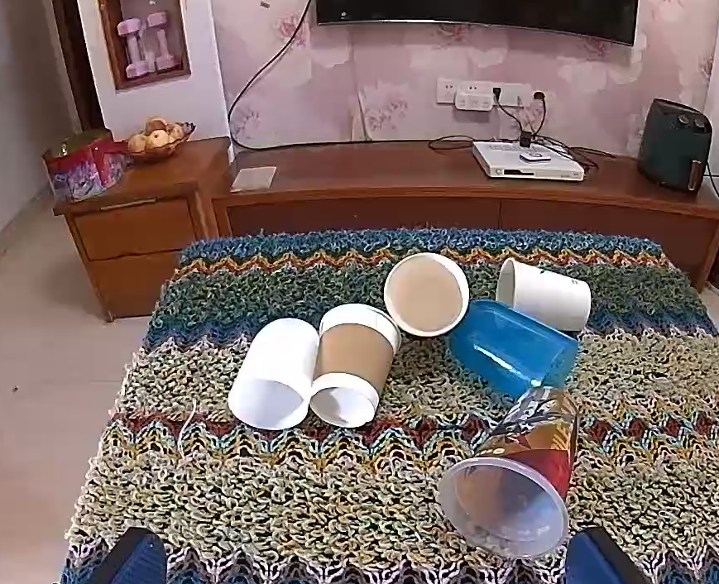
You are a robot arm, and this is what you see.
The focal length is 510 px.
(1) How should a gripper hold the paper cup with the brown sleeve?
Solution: Gently around the sleeve, without crushing it.
(2) Quick check: how far is the spot at (546, 294) from the wooden TV cabinet at (443, 186)?
Solution: ~1040 millimeters
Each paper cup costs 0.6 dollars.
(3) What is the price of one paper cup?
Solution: One paper cup costs 0.6 dollars.
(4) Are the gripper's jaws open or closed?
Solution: They are open.
(5) Say the depth of pixel (3, 545).
Solution: ~937 millimeters
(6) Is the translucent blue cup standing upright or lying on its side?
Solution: The blue cup is lying on its side.
(7) What distance is the wooden TV cabinet at (443, 186) from the camera at?
Solution: ~1449 millimeters
(8) Find the depth of the white cup at (277, 372).
Solution: ~388 millimeters
